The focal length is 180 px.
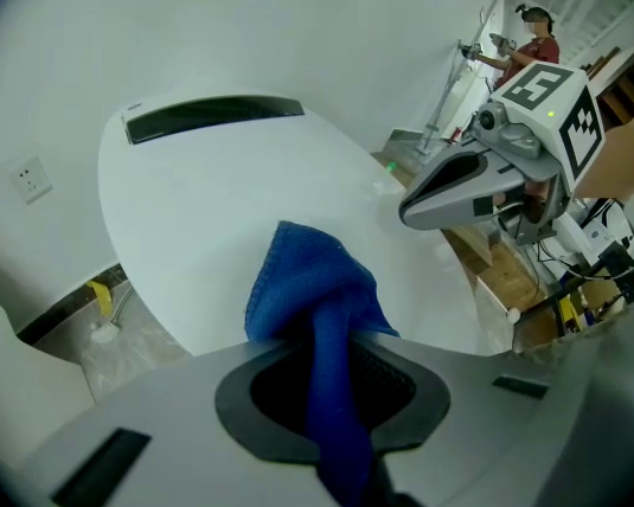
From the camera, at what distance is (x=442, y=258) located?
24.0 centimetres

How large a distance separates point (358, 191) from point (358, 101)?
72.4 centimetres

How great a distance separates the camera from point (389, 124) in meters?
0.947

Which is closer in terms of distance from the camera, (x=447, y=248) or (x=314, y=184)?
(x=314, y=184)

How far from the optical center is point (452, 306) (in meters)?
0.201

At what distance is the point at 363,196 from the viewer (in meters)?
0.241

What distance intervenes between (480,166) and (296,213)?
0.173 m

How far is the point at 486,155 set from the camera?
100mm

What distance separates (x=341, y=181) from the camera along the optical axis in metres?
0.236

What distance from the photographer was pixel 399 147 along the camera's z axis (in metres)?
1.144

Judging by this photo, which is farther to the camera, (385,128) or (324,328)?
(385,128)

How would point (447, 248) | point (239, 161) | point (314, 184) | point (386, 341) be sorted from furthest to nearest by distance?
point (447, 248), point (314, 184), point (239, 161), point (386, 341)

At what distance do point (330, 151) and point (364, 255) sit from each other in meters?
0.187

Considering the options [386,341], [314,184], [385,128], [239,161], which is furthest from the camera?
[385,128]

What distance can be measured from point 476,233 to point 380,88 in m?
1.008

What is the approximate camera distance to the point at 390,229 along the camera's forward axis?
0.231 m

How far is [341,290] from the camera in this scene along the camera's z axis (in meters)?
0.107

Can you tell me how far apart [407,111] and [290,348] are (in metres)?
1.497

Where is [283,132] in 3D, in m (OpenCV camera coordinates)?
(-0.054, -0.185, 0.238)

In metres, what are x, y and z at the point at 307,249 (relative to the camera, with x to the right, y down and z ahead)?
(-0.005, -0.002, 0.102)

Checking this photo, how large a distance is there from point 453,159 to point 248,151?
0.224m

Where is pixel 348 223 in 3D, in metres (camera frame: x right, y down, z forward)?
(0.037, -0.035, 0.204)

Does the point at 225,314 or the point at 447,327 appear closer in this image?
the point at 225,314
